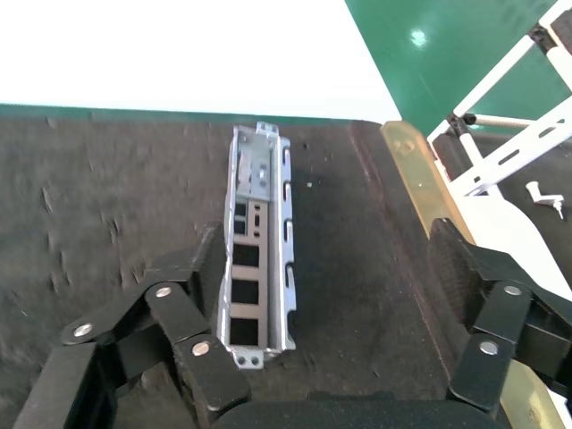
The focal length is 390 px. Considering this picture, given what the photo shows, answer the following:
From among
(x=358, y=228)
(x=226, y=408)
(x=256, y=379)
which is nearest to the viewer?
(x=226, y=408)

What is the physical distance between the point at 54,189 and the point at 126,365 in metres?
0.136

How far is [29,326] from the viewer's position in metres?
0.171

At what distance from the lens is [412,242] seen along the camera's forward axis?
26.7 centimetres

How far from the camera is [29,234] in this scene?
190 millimetres

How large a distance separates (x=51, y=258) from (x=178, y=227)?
2.42 inches

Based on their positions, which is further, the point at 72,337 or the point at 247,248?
the point at 247,248

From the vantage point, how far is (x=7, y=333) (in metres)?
0.167

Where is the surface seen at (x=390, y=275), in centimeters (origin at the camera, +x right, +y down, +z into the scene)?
(6.9, 4.0, 25.2)

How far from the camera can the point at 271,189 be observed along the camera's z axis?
238mm

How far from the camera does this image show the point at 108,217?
0.681 ft

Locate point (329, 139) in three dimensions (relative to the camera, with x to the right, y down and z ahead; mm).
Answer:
(33, -57, 296)

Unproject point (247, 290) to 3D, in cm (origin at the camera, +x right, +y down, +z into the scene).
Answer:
(-2.0, 3.9, 20.3)

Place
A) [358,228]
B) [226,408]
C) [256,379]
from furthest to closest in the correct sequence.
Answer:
[358,228], [256,379], [226,408]

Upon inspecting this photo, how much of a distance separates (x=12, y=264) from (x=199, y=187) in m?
0.100

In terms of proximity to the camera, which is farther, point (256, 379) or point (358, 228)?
point (358, 228)

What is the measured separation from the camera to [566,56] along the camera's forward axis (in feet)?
2.809

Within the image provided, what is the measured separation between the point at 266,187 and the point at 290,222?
3.0 cm

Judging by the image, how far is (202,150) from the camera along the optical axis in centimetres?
25.2

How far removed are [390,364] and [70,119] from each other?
0.765ft

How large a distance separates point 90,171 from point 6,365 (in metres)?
0.102

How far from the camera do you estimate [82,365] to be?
0.089 metres
